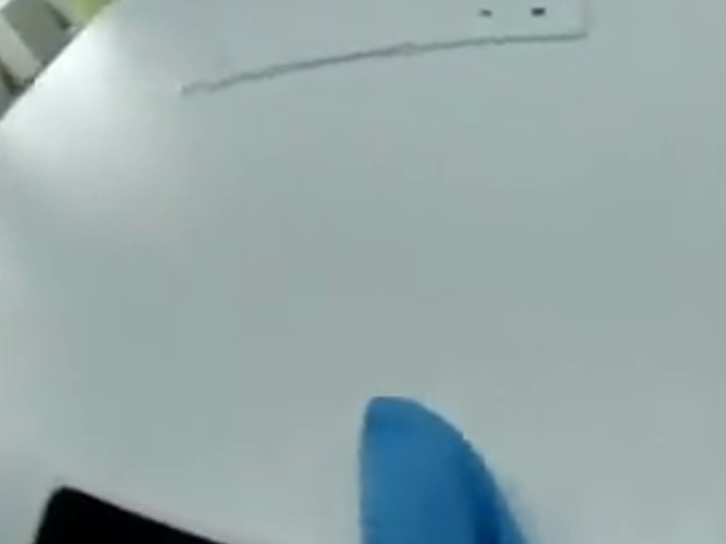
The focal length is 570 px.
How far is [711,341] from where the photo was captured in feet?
0.539

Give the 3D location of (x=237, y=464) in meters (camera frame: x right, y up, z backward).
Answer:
(-0.049, -0.073, -0.205)

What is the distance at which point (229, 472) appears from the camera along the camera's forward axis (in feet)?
0.669

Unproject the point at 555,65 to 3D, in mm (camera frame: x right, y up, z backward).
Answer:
(100, 114, -278)

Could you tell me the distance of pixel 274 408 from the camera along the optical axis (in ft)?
0.702

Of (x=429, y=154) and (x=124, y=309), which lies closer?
(x=429, y=154)

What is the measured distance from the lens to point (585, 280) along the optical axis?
0.197 meters

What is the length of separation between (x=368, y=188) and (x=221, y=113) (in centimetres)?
16.4

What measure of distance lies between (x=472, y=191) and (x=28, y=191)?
1.387 feet

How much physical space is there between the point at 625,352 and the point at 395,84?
207 millimetres

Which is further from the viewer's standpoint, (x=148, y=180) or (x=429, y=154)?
(x=148, y=180)

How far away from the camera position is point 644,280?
7.38 inches

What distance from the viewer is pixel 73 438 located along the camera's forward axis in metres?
0.250

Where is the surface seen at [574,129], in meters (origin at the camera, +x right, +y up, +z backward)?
(0.096, 0.069, -0.244)

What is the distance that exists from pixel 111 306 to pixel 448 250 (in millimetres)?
190

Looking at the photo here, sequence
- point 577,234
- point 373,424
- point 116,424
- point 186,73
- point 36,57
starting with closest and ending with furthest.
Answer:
point 373,424 → point 577,234 → point 116,424 → point 186,73 → point 36,57

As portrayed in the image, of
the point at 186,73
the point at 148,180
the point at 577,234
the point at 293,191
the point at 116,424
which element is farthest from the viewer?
the point at 186,73

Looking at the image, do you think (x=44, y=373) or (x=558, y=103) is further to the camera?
(x=44, y=373)

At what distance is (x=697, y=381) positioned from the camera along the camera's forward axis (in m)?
0.159

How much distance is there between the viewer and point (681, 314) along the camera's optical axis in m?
0.174

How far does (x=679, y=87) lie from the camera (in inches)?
9.45

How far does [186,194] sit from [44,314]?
12.1cm

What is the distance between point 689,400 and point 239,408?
169 millimetres
